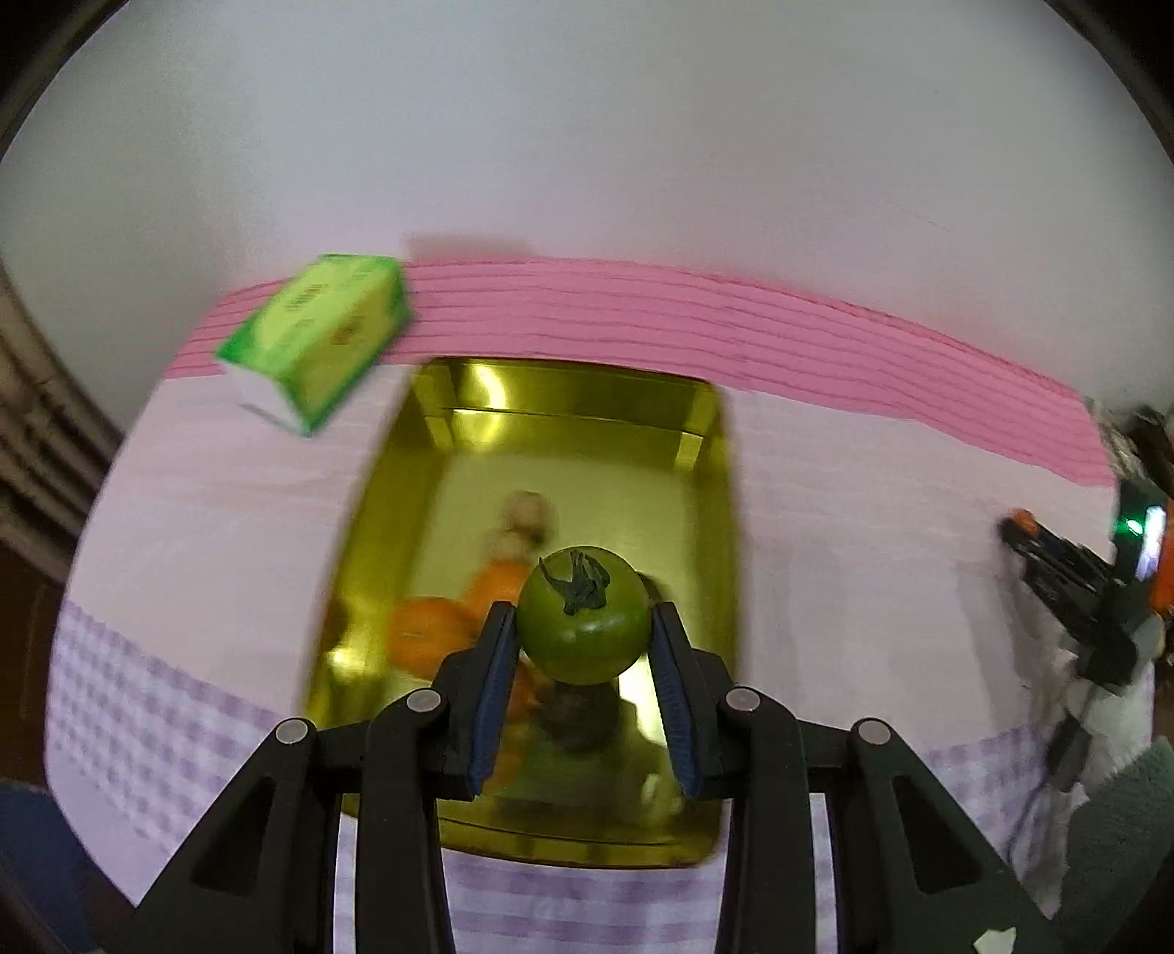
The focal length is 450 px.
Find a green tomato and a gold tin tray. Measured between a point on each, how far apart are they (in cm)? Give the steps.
Green tomato: pixel (585, 621), depth ≈ 10.2 cm
Gold tin tray: pixel (625, 452), depth ≈ 27.1 cm
Difference across the image ≈ 6.1 cm
Depth difference = 27.1 - 10.2 = 16.9 cm
Straight-line distance = √(difference across the image² + depth difference²) = √(6.1² + 16.9²) = 18.0 cm
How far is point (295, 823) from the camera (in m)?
0.042
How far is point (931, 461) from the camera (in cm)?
27.8
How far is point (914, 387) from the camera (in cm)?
32.2
